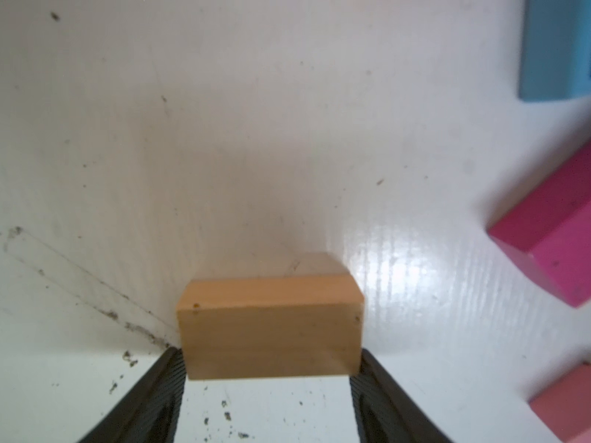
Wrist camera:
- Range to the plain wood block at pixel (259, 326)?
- Around 7.8 cm.
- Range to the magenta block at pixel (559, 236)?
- Around 6.7 cm.
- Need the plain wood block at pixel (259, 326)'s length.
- Approximately 5.8 cm.
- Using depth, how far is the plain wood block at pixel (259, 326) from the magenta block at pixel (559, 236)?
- 8.7 cm or so.
